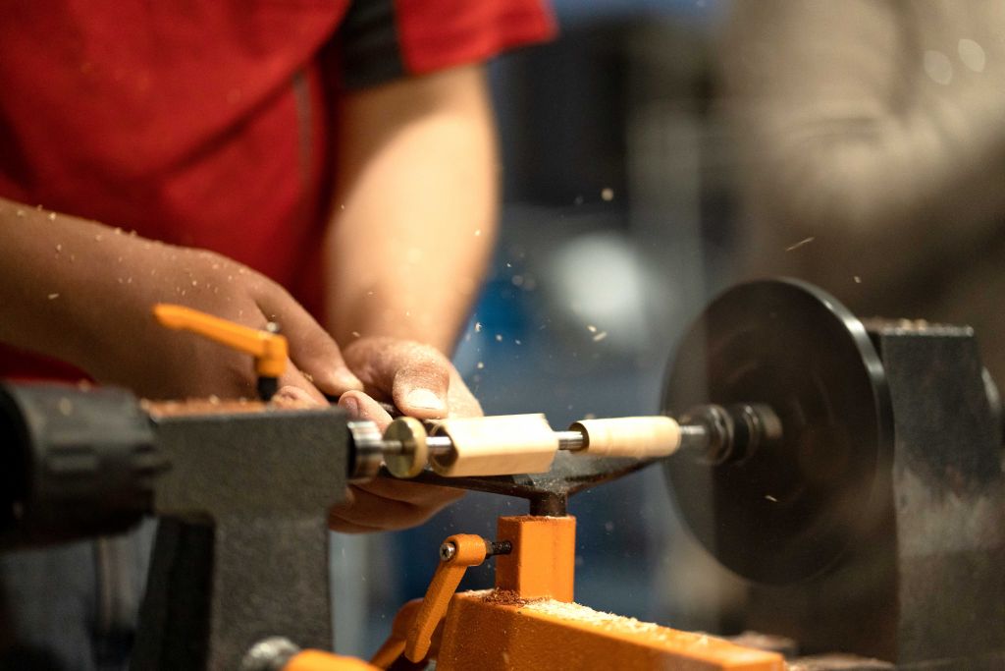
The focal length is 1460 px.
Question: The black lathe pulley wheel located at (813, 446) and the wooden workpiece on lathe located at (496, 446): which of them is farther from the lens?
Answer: black lathe pulley wheel

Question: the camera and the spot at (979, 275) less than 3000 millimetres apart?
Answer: yes

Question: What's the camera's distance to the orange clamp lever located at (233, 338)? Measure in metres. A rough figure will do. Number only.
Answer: 0.68

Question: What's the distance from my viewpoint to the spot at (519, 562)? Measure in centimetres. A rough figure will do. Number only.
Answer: 80

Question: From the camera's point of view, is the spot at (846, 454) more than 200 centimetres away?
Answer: no

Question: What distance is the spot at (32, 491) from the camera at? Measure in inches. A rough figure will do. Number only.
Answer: 24

